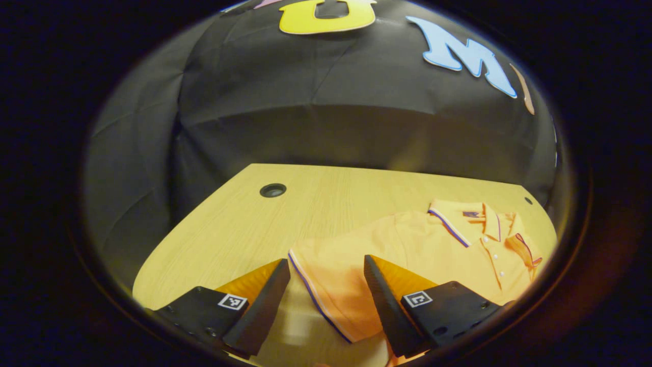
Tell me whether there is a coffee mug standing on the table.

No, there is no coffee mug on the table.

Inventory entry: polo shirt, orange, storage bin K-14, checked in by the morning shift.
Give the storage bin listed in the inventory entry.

Bin K-14

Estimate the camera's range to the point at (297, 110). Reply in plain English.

The camera is separated from the point at (297, 110) by 14.8 in.

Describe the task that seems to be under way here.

A gripper seems to be handling or folding a shirt on a table.

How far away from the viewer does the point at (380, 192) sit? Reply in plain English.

The camera's distance to the point at (380, 192) comes out to 12.5 in.

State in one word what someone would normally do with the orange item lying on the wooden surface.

Wear

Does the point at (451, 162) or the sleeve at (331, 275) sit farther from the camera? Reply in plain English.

Of the point at (451, 162) and the sleeve at (331, 275), the one with the larger depth is the point at (451, 162).

